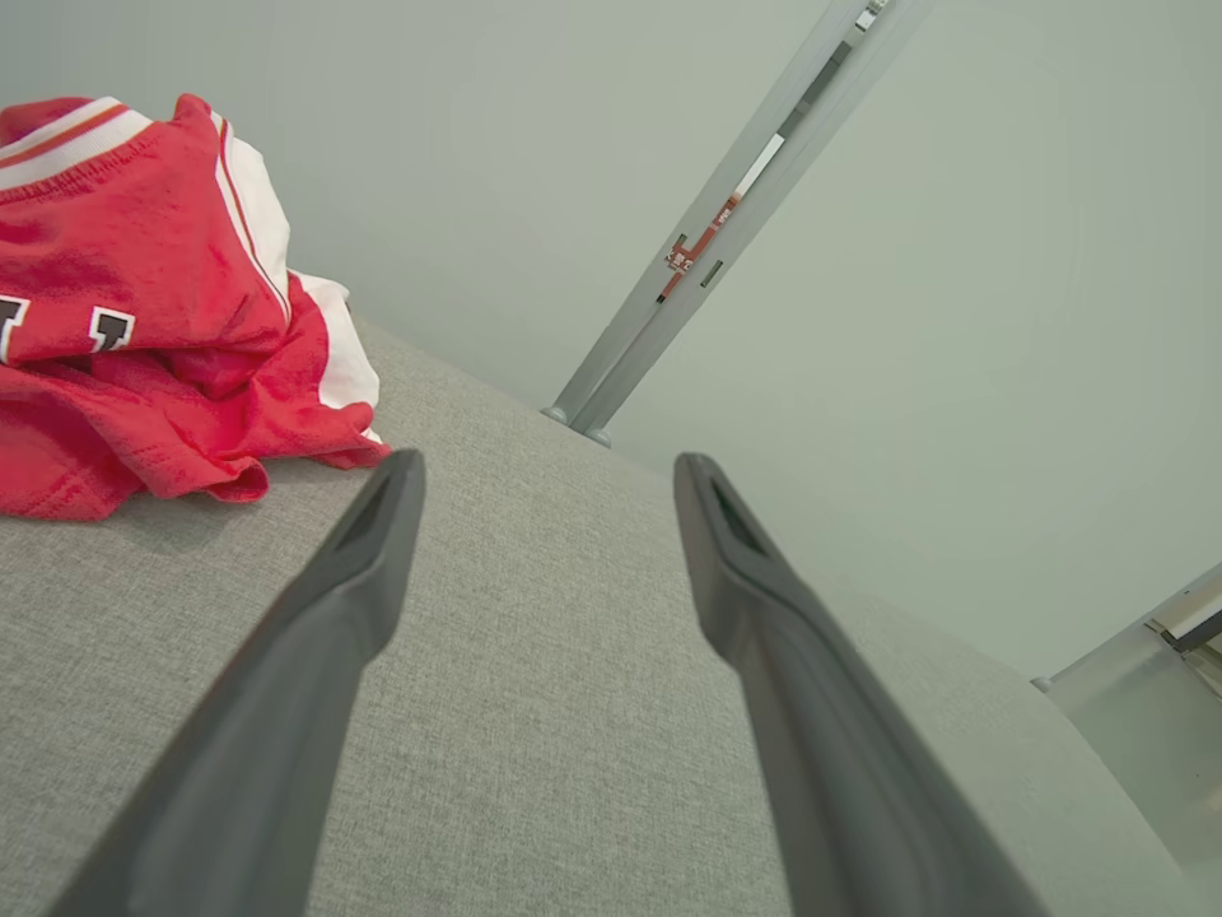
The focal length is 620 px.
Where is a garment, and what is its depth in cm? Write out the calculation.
Location: (46, 310)
Opposite edges: (19, 106), (66, 518)
Size in pixels = sqrt((66 - 19)^2 + (518 - 106)^2) = 415 px
Physical size ≈ 14.8 cm
Distance from the camera = focal length * physical size / size in pixels = 620 * 14.8 / 415 = 22.1 cm
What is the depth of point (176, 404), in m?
0.24
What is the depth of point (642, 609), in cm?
34.4
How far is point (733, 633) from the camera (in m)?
0.08
